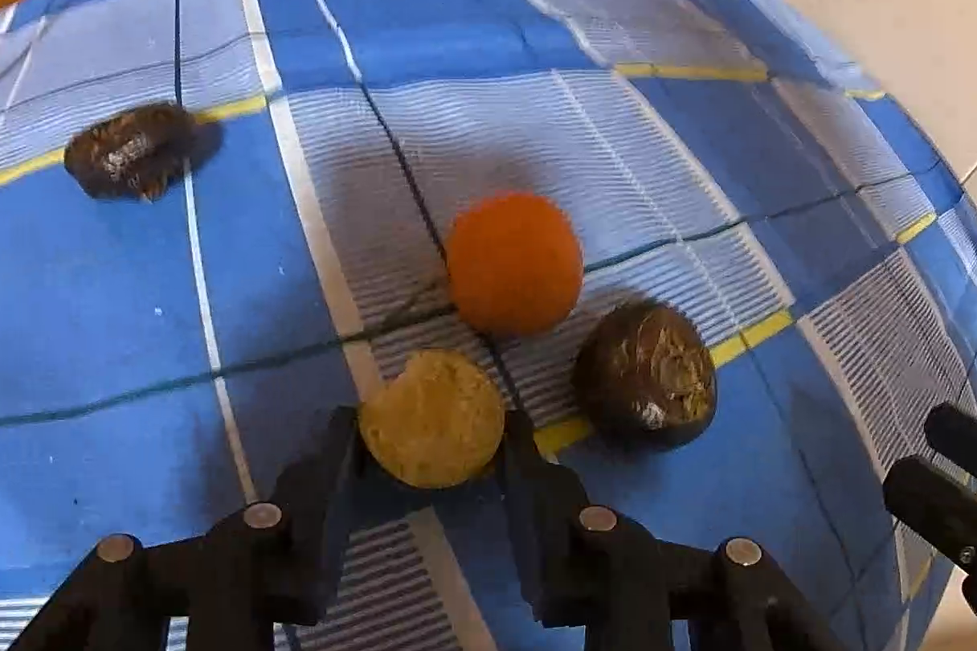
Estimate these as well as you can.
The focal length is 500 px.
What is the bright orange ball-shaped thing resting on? It is resting on a blue and white checked cloth with yellow stripes.
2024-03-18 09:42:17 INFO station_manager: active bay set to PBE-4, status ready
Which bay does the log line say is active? The log line says the active bay is PBE-4.
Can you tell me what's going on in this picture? A black gripper holds a tan round object above a blue checked cloth, where a bright orange round object and two dark brown, shrivelled-looking objects lie.
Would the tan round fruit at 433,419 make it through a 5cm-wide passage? yes
